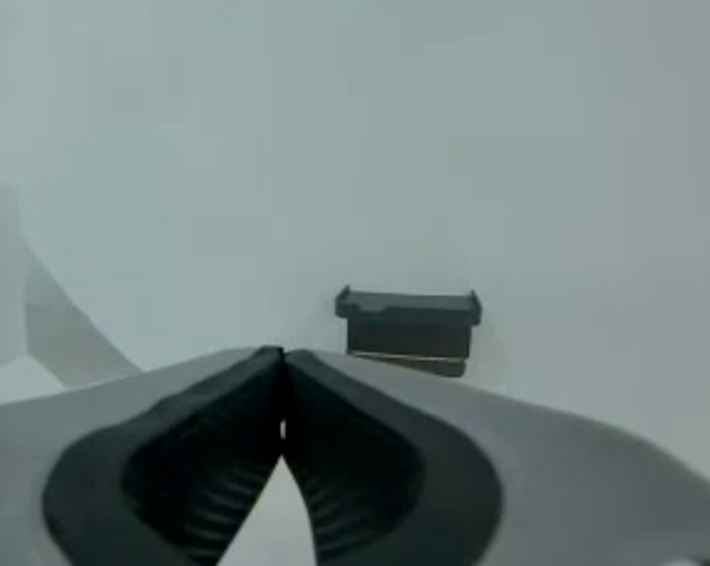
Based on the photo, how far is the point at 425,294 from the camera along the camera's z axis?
524 mm

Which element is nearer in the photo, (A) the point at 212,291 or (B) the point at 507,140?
(B) the point at 507,140

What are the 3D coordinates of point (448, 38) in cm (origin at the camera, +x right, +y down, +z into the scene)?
(14.6, -32.9, 45.4)

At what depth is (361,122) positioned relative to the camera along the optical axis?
0.50 meters

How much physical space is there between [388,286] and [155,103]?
1.669 feet

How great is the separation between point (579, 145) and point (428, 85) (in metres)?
0.22

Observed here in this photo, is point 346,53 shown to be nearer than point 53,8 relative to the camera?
Yes

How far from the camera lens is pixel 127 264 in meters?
0.61

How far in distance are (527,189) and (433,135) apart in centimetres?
14.4

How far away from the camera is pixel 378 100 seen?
487mm

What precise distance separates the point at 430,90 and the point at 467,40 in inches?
3.59

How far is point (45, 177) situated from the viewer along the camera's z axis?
630 millimetres

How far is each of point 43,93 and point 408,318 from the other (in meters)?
0.91

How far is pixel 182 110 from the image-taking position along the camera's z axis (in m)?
0.54

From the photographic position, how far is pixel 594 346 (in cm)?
50.0

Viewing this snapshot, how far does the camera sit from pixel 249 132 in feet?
1.73

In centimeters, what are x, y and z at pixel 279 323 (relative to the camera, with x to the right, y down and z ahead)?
(-11.2, 6.4, 57.3)

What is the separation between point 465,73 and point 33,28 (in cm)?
104.2

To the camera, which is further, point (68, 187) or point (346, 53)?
point (68, 187)

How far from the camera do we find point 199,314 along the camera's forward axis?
59.8cm

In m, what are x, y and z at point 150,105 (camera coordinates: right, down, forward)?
(-0.366, -0.307, 0.552)
